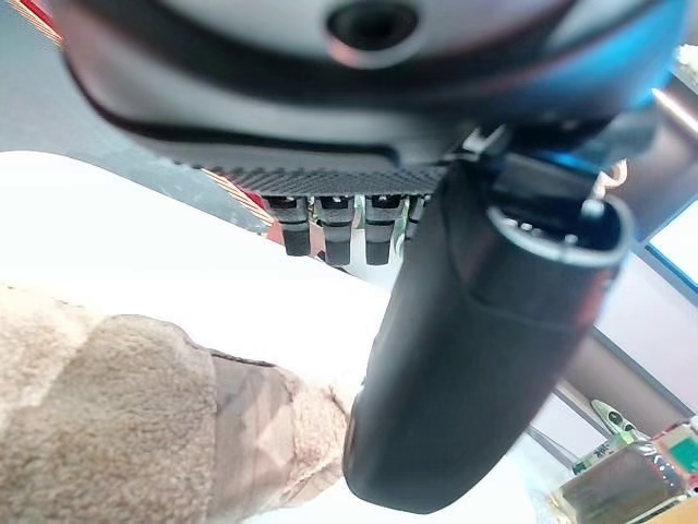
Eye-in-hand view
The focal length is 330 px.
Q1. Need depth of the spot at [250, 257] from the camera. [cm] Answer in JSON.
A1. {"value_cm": 27.3}

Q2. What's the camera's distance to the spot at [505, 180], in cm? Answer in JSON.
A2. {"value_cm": 5.2}

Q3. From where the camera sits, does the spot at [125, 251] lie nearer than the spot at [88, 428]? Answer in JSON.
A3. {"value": false}

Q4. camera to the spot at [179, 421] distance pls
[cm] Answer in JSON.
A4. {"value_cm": 9.7}

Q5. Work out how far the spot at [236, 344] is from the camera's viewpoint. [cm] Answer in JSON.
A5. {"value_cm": 21.1}

